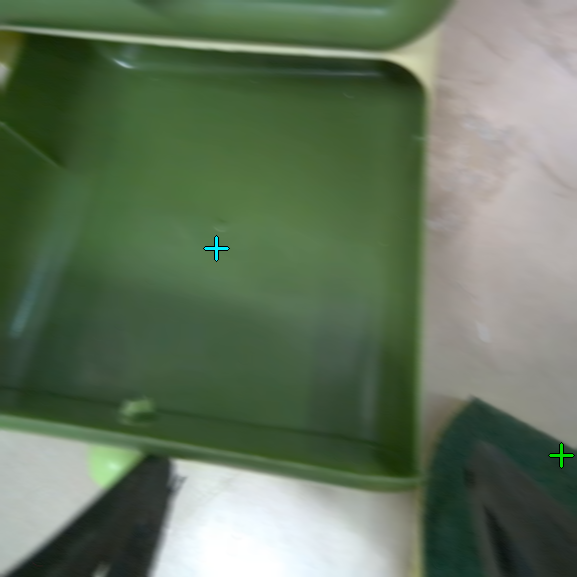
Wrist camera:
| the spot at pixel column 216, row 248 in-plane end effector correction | Left: 5.4 cm; up: 3.1 cm. |
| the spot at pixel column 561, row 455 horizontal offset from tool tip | Right: 9.2 cm. |
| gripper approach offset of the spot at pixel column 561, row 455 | 2.3 cm. |
